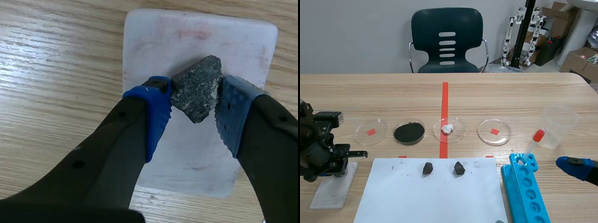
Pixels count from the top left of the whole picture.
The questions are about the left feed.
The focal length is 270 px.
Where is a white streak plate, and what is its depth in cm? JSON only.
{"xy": [199, 37], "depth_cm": 11.3}
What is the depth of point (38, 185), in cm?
6.7
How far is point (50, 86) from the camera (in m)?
0.15
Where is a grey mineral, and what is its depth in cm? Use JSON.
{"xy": [197, 84], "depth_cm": 12.9}
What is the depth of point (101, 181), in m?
0.07
